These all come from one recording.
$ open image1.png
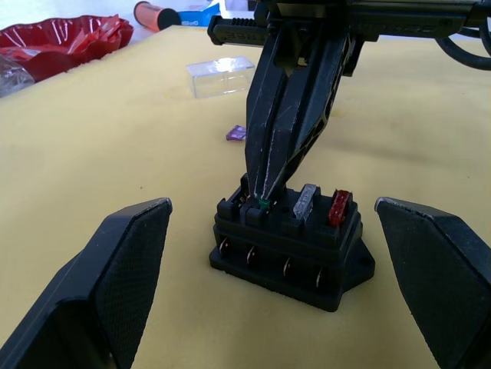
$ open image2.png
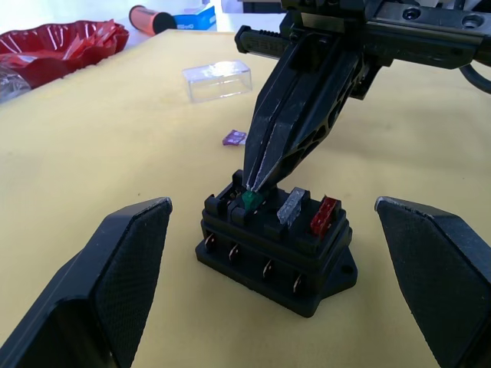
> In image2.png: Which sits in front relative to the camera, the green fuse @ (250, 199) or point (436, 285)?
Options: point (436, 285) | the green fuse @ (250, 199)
point (436, 285)
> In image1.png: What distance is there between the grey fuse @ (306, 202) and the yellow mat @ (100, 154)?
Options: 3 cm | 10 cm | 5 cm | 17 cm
17 cm
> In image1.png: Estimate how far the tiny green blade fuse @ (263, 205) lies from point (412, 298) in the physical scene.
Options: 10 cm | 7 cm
7 cm
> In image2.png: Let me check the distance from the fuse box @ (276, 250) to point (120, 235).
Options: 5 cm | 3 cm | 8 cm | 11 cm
8 cm
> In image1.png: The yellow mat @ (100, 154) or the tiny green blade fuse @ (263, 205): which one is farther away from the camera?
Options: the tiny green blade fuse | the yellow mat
the yellow mat
